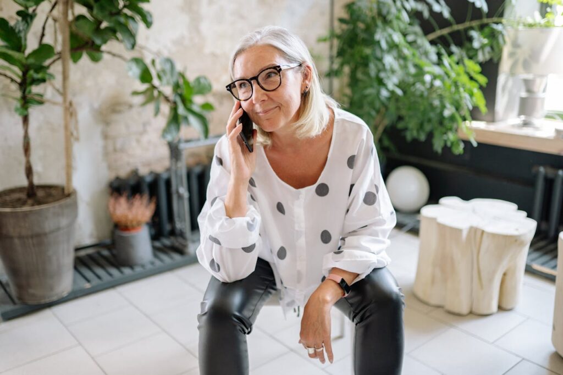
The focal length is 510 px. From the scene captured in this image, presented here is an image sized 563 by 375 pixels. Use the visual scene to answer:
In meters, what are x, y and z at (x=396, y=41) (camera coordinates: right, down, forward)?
(0.70, -0.89, 3.08)

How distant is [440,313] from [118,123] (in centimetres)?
208

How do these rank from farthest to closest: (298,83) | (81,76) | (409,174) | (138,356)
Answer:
(409,174), (81,76), (138,356), (298,83)

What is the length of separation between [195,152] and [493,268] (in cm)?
199

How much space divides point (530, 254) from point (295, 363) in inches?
65.7

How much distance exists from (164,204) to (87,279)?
66 cm

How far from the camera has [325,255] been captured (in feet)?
5.30

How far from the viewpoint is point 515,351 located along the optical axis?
208 centimetres

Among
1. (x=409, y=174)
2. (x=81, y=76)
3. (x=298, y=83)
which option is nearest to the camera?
(x=298, y=83)

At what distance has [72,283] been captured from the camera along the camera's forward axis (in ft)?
8.59

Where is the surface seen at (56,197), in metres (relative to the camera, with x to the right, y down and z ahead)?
(-1.11, 0.05, 2.50)

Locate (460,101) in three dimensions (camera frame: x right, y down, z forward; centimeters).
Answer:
(106, -51, 300)

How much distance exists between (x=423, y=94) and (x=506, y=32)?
65 cm

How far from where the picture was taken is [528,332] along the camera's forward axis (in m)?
2.22

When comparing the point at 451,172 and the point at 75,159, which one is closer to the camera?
the point at 75,159

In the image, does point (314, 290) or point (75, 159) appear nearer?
point (314, 290)

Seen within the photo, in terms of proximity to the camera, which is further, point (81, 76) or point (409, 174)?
point (409, 174)

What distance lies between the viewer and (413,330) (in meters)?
2.26

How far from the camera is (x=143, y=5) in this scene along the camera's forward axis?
2.91 m

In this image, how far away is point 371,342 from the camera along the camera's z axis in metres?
1.46

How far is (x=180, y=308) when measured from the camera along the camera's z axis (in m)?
2.50

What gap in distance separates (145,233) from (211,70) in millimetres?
1144

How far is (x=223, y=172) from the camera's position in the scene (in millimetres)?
1636
